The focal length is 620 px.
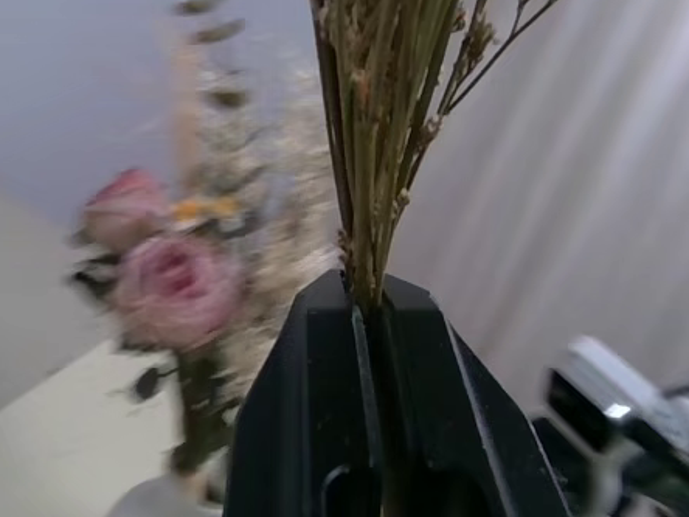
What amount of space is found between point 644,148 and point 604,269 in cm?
24.7

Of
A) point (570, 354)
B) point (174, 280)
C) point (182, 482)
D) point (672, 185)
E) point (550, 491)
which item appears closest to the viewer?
point (550, 491)

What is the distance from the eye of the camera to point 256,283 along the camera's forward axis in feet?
0.801

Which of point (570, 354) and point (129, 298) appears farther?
point (570, 354)

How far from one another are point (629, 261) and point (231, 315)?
1.163m

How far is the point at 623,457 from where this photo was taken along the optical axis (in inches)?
12.93

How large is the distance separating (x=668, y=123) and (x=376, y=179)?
1237mm

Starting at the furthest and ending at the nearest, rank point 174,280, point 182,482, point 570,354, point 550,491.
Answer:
1. point 570,354
2. point 182,482
3. point 174,280
4. point 550,491

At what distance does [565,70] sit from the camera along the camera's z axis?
3.852 feet

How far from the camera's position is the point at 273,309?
0.821ft

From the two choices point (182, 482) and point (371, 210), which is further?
point (182, 482)

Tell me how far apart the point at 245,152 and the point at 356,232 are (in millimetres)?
173

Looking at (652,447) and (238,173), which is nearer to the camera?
(238,173)

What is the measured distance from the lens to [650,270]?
48.44 inches

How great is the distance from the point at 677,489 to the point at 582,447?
0.060 m

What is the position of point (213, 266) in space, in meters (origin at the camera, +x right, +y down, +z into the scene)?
(-0.051, 0.003, 0.234)

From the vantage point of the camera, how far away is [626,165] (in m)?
1.189

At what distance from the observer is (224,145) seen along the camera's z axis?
242 mm

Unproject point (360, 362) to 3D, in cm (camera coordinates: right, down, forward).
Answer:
(0.2, 1.2, 7.0)

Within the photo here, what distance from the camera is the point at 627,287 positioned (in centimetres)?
125.4

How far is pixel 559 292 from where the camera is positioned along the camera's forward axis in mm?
1307

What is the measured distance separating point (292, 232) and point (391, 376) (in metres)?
0.182

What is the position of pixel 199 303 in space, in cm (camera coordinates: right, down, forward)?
(-5.6, 1.8, 23.3)
